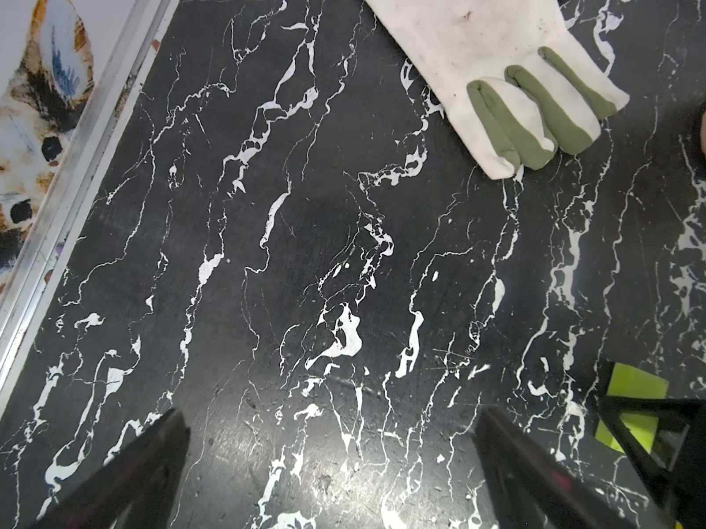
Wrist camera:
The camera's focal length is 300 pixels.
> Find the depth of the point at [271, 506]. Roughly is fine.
228 millimetres
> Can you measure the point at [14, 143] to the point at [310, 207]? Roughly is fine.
261 millimetres
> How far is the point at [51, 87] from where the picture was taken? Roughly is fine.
250 millimetres
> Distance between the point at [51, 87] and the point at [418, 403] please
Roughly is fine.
414 millimetres
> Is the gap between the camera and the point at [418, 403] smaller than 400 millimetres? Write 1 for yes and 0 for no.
1
